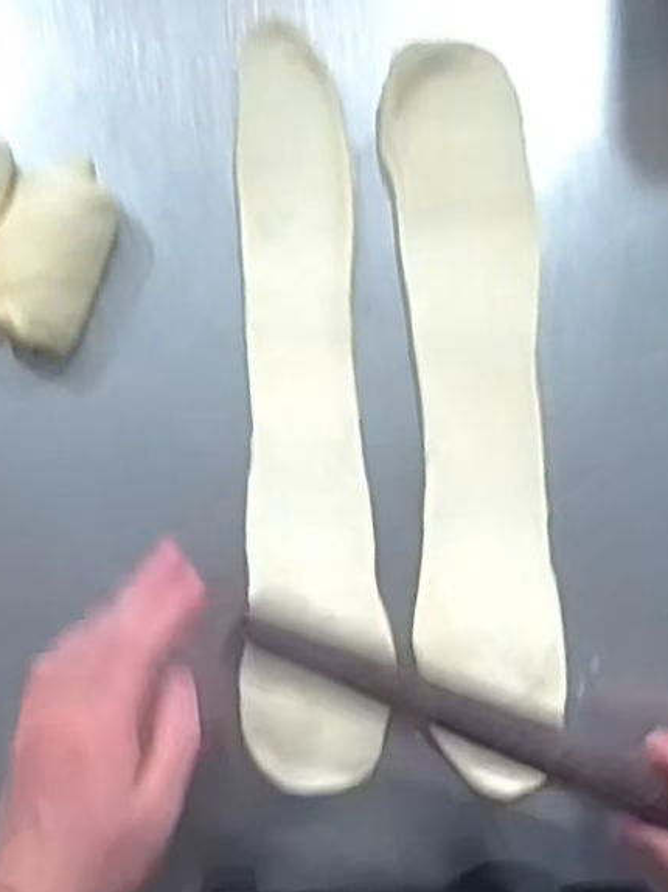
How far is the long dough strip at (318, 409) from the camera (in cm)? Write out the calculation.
Opposite edges: (308, 41), (318, 797)
True size ≈ 40.4 cm
Size in pixels = √((318 − 308)² + (797 − 41)²) = 756 px
Focal length ≈ 1050 px
Distance = focal length × true size ÷ size in pixels = 1050 × 40.4 ÷ 756 = 56.1 cm
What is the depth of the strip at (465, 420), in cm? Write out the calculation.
Opposite edges: (446, 42), (493, 694)
True size ≈ 34.8 cm
Size in pixels = √((493 − 446)² + (694 − 42)²) = 654 px
Distance = focal length × true size ÷ size in pixels = 1050 × 34.8 ÷ 654 = 55.9 cm
